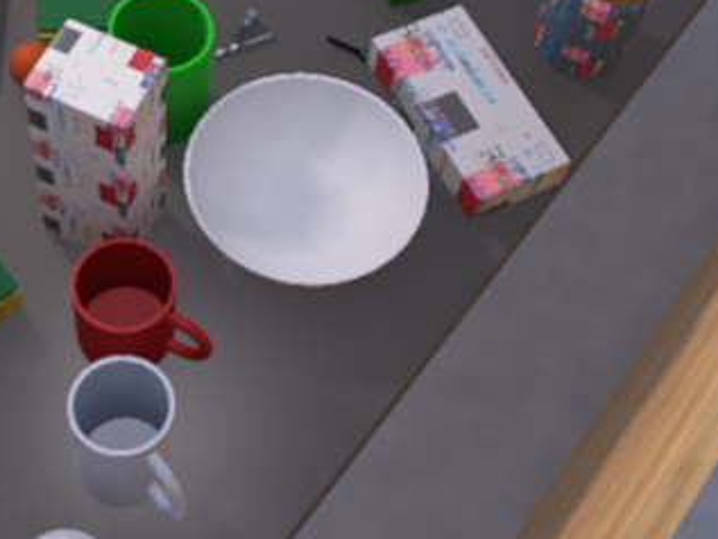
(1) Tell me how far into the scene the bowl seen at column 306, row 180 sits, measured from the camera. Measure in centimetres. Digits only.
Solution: 108.7
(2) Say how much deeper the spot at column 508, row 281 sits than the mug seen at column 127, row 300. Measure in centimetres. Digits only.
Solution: 95.2
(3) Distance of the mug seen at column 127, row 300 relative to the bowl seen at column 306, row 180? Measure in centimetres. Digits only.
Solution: 18.2
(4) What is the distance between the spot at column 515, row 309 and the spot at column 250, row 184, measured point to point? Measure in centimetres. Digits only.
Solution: 93.7
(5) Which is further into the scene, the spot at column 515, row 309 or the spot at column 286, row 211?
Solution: spot at column 515, row 309
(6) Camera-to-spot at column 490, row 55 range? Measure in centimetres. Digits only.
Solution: 113.2
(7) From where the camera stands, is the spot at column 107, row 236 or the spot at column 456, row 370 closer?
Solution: spot at column 107, row 236
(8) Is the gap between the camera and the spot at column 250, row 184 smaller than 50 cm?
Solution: No.
